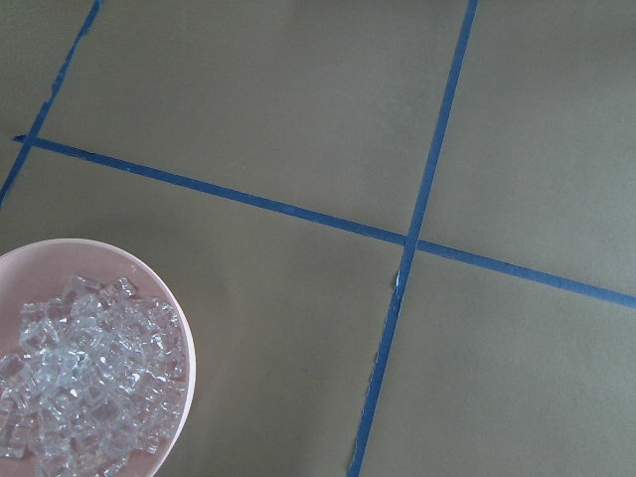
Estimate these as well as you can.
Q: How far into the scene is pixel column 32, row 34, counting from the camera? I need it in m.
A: Depth: 0.509m.
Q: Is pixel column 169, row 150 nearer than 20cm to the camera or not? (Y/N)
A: N
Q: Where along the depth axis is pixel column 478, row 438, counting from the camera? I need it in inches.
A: It's about 15.2in away.
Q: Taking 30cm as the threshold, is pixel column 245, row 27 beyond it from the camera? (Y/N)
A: Y
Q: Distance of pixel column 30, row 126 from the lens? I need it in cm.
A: About 47.8cm.
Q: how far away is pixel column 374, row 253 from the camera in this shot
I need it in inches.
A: About 17.0in.
